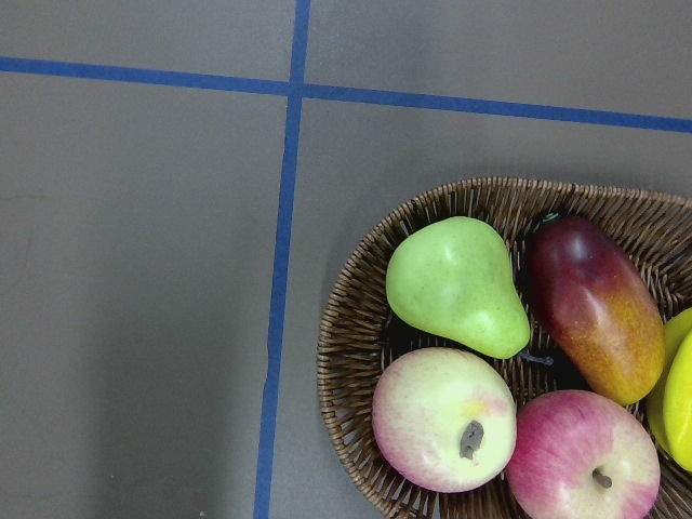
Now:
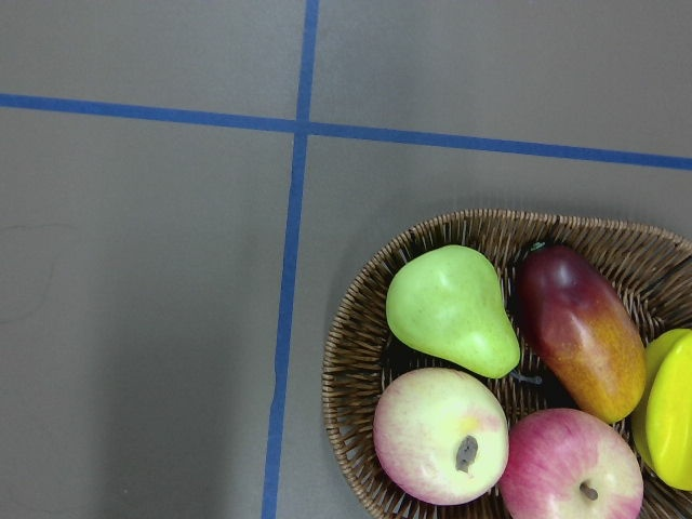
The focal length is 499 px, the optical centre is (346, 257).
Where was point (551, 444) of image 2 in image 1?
[563, 429]
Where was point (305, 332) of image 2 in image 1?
[300, 310]
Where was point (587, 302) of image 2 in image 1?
[604, 277]
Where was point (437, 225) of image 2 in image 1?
[442, 195]
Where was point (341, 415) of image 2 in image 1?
[337, 398]
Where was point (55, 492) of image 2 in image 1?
[40, 476]
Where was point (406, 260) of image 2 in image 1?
[407, 232]
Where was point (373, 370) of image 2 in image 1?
[372, 349]
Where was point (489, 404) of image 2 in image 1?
[496, 387]
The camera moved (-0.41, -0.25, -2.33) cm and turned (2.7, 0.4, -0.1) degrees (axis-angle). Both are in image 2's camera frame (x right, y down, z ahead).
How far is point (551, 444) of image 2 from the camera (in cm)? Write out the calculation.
Match in image 1: (563, 429)
Lens distortion: small
Without the rotation = (563, 429) rotated by (-2.7, -0.4, 0.1) degrees = (562, 456)
Disparity in y = 456 − 444 = 12 px
Pixels from centre = 456 − 257 = 199 px
Depth = (focal length × move down − pixels from centre × move ahead) ÷ disparity = (499 × (-0.25) − 199 × (-2.33)) ÷ 12 = (-124.75 − (-463.67)) ÷ 12 = 338.92 ÷ 12 = 28.2 cm
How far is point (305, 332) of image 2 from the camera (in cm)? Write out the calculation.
Match in image 1: (300, 310)
Lens distortion: small
Without the rotation = (300, 310) rotated by (-2.7, -0.4, 0.1) degrees = (296, 334)
Disparity in x = 296 − 305 = -9 px, too small to triangulate
Estimated depth ≈ 36.1 cm
